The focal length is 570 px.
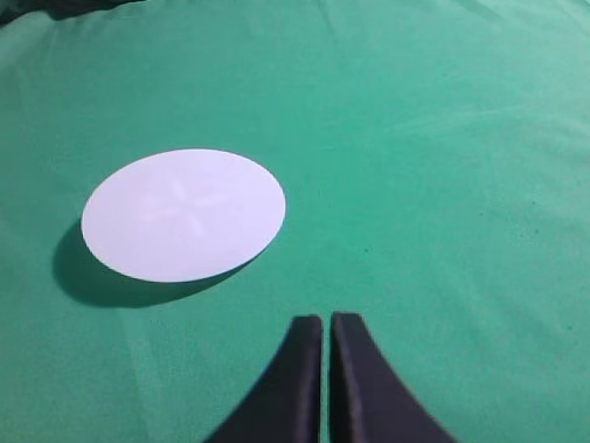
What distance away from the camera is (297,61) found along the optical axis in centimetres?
49.3

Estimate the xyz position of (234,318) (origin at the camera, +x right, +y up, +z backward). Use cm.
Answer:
(-3.0, -4.8, -29.0)

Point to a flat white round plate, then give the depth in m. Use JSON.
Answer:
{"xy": [182, 214], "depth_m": 0.344}

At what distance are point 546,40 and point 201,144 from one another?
11.38 inches

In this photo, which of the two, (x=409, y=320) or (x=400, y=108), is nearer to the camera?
(x=409, y=320)

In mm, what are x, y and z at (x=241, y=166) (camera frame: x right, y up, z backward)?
(-35, 36, -376)

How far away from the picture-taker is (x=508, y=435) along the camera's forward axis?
0.225 metres

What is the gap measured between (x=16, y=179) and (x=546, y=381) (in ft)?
1.166

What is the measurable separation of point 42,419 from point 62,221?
0.140 m

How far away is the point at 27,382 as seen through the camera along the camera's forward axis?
0.278m

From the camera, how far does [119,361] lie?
28.0 centimetres

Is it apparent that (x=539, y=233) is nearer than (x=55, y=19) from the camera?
Yes

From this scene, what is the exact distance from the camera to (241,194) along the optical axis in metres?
0.355

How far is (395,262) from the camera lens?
0.990 feet

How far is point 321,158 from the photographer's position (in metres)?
0.382

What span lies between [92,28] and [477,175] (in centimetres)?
44.8

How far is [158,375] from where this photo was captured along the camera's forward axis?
0.889ft

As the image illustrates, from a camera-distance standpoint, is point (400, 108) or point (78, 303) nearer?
point (78, 303)
